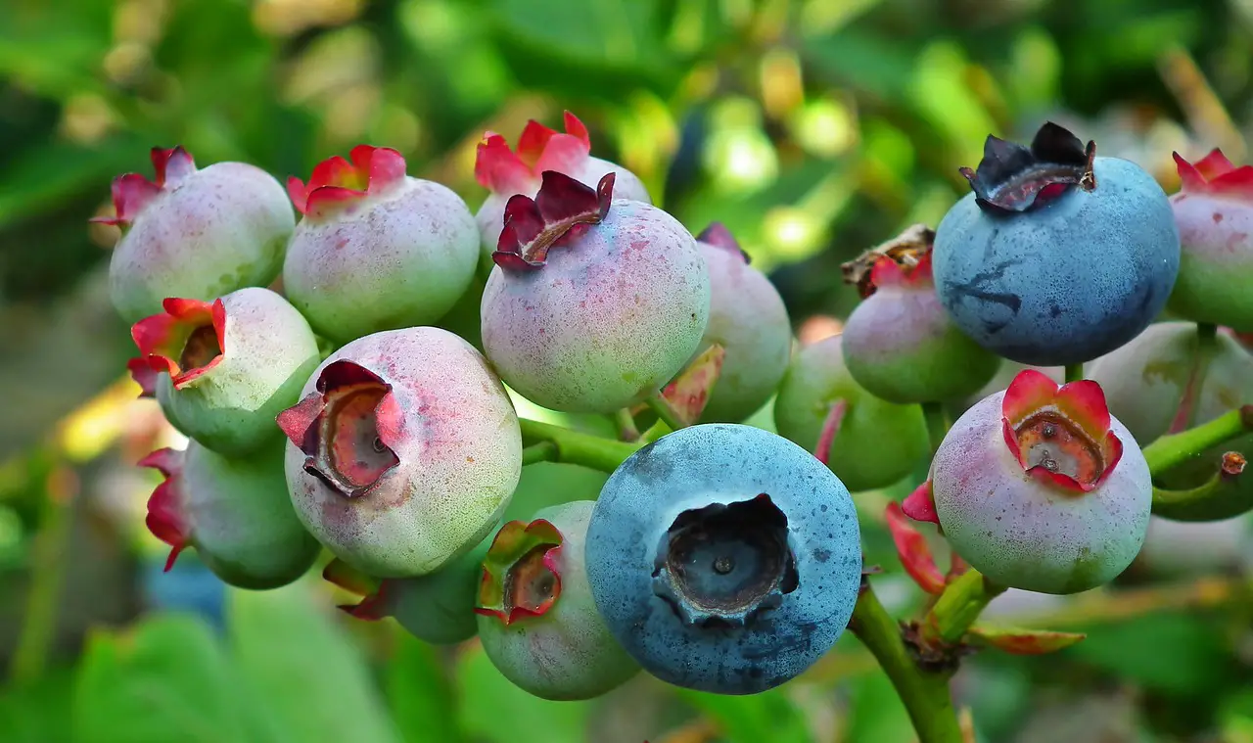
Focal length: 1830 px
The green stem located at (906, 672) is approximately 0.002 meters in width.
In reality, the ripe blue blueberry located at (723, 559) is 0.015 meters wide.
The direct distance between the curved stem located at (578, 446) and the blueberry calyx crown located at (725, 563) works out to 0.019 meters.
